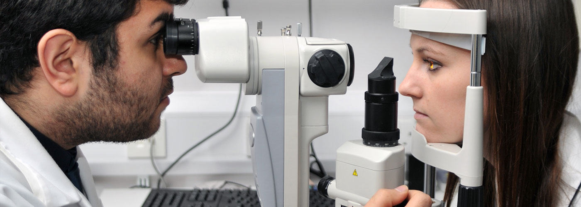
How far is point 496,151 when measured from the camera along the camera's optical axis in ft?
2.81

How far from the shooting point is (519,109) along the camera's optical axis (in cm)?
83

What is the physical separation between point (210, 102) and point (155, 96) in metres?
0.53

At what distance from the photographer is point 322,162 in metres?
1.44

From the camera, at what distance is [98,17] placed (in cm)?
80

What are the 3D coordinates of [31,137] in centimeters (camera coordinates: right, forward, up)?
(-41, 79, -5)

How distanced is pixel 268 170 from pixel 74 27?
1.29ft

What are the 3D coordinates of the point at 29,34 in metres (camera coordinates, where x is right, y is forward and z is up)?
(-0.42, 0.79, 0.11)

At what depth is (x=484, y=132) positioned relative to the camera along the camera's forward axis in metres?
0.86

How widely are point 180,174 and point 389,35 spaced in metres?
0.73

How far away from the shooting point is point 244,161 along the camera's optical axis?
1.43m

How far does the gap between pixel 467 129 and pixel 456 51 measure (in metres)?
0.15

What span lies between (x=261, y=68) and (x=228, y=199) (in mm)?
491

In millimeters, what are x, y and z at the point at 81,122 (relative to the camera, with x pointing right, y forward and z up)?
(-369, 871, -33)

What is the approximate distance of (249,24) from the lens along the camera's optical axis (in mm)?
1404

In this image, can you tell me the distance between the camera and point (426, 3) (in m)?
0.89

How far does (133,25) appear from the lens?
0.83m

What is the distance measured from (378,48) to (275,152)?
2.39 ft
